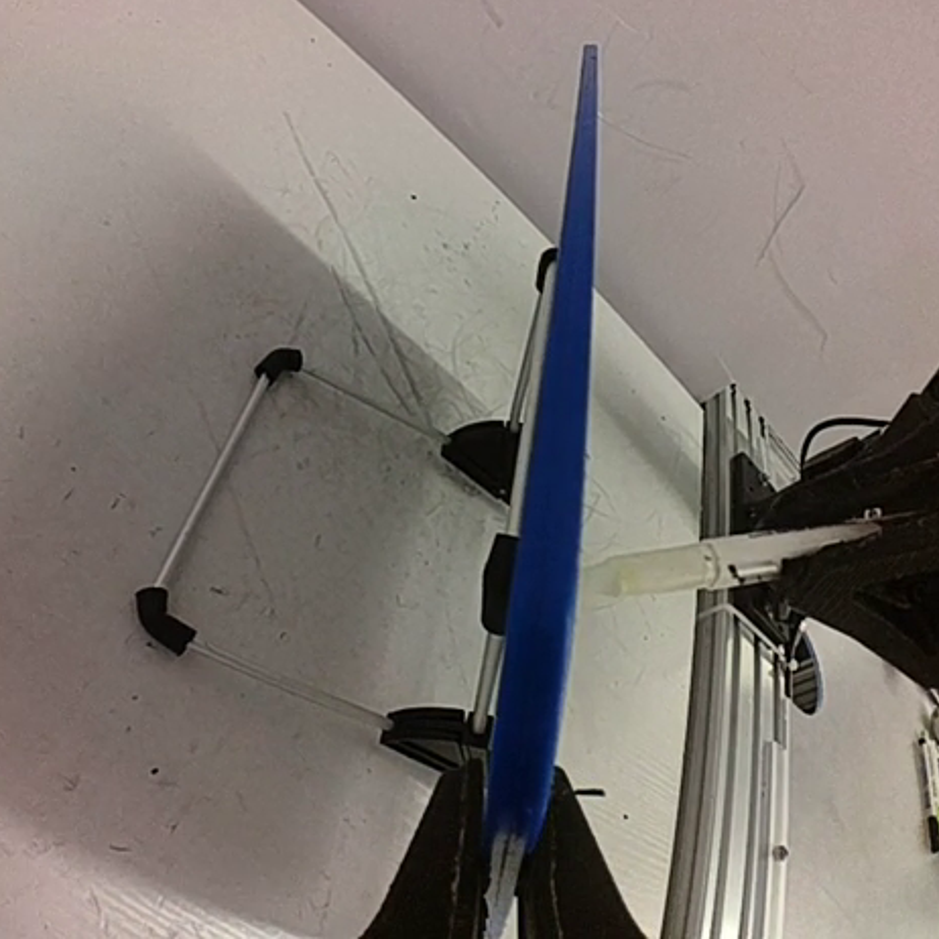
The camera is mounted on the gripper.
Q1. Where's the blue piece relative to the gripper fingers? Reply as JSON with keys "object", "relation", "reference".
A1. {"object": "blue piece", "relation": "between", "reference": "black gripper fingers"}

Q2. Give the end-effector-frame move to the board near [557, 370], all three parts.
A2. Looks like 5 millimetres to the right, 59 millimetres up and 15 millimetres forward.

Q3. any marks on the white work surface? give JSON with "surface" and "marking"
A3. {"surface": "white work surface", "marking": "thin dark scratches and scuffs with a few small dark specks"}

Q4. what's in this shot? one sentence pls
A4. A wrist-camera view of a black gripper holding a long flat blue piece over a scuffed white surface, with a thin wire-like frame with black corner pieces beside it and a metal rail and dark robot parts on the right.

